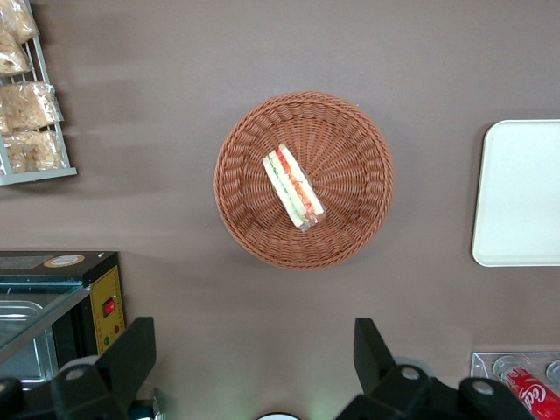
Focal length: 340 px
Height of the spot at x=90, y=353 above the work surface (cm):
12.3
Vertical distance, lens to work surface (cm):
61.0
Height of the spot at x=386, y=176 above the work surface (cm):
6.0
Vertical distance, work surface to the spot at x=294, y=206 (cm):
11.4
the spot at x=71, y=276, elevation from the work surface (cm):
11.8
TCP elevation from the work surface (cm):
46.1
